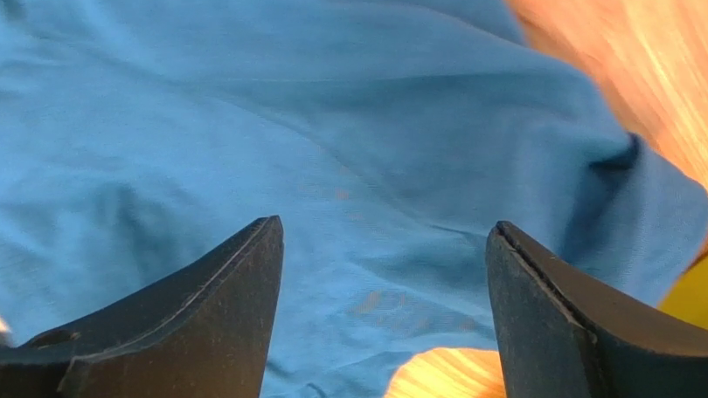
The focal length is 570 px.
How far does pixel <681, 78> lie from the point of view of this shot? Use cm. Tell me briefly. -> From the lens, pixel <681, 78> is about 21.7 cm away.
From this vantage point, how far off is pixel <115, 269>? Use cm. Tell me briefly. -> Pixel <115, 269> is at a depth of 24.2 cm.
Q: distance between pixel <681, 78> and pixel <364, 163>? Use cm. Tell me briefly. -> From pixel <681, 78> to pixel <364, 163> it is 13.2 cm.
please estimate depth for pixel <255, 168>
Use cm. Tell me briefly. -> The camera sees pixel <255, 168> at a depth of 22.2 cm.
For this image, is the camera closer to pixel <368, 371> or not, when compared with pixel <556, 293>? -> No
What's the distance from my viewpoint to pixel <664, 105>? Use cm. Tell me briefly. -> The z-distance from the camera to pixel <664, 105> is 22.3 cm.
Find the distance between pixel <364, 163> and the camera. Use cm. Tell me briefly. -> In this image, the depth of pixel <364, 163> is roughly 22.5 cm.
